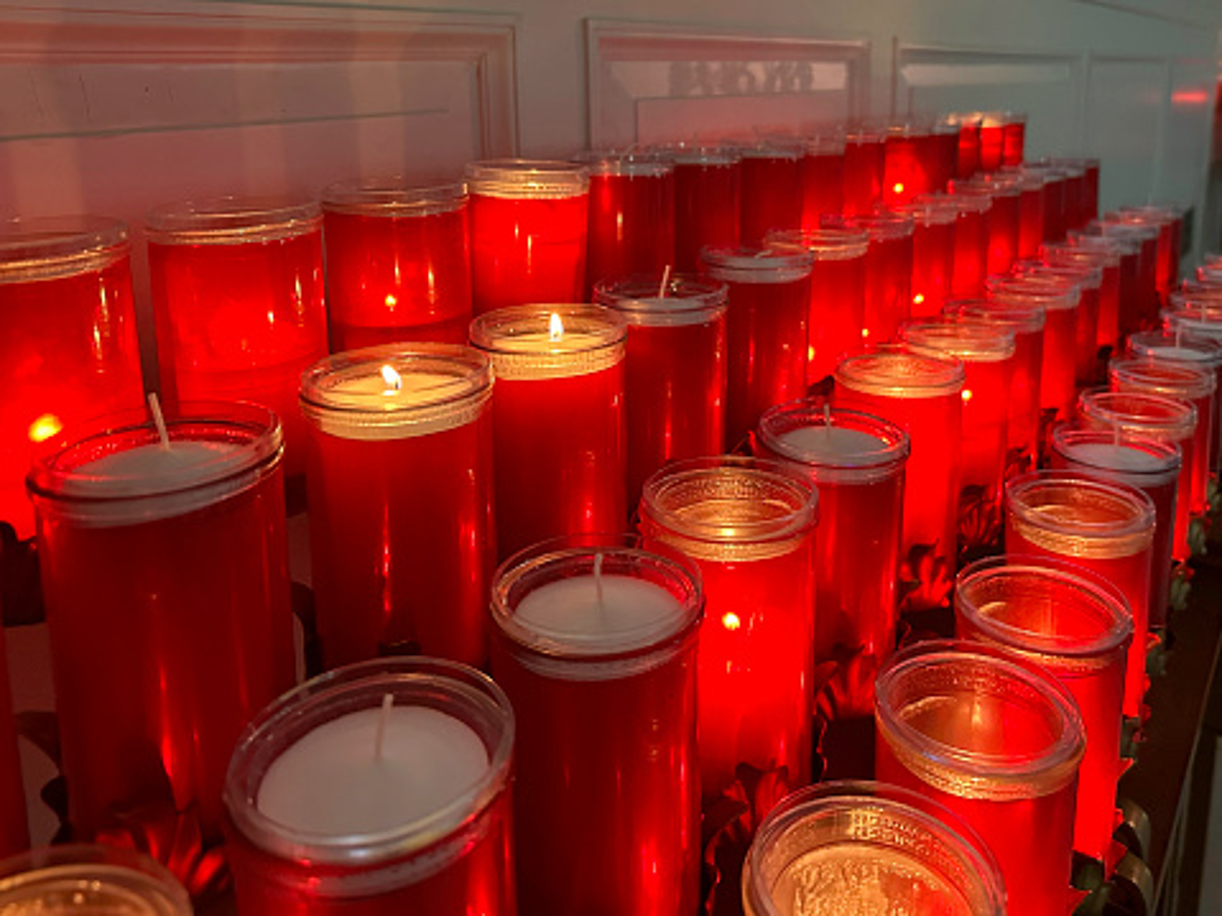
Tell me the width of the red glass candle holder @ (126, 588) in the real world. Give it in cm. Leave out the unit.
7.5
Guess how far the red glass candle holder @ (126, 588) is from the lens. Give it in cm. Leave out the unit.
51.1
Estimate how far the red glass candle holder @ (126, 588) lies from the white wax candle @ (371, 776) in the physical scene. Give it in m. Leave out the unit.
0.099
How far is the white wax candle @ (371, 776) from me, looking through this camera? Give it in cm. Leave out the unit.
47.6
